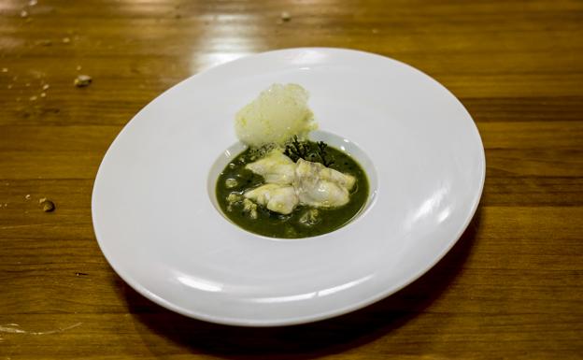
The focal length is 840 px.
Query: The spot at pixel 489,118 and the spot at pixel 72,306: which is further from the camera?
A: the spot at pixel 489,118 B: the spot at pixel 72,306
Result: A
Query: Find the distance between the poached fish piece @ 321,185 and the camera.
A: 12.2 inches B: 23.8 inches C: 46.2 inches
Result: B
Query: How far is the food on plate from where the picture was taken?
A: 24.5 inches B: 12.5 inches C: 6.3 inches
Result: A
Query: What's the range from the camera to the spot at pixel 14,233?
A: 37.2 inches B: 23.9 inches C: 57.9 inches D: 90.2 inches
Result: B
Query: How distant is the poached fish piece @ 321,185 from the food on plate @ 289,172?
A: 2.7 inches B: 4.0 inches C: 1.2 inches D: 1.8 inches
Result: C
